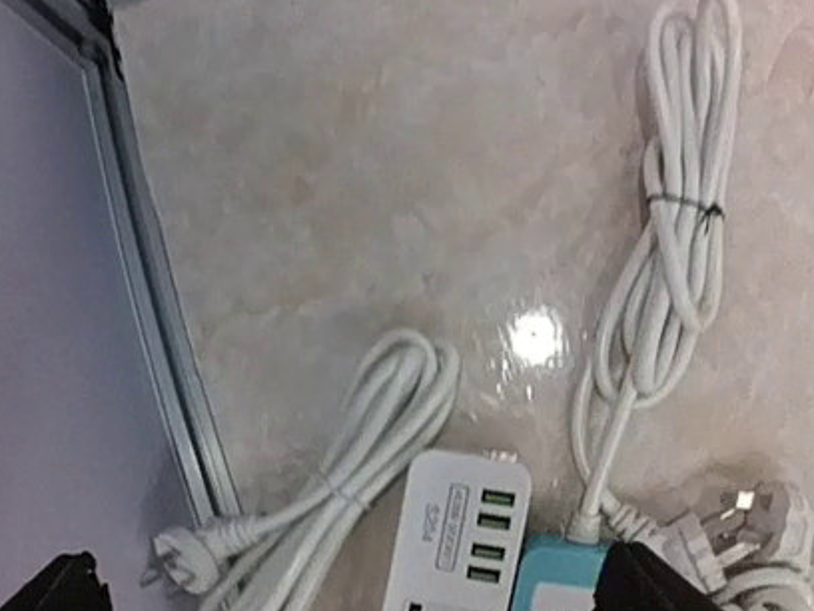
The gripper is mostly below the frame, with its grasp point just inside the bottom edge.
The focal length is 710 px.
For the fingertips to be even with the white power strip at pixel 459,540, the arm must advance twelve centimetres.
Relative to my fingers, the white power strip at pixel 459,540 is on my right.
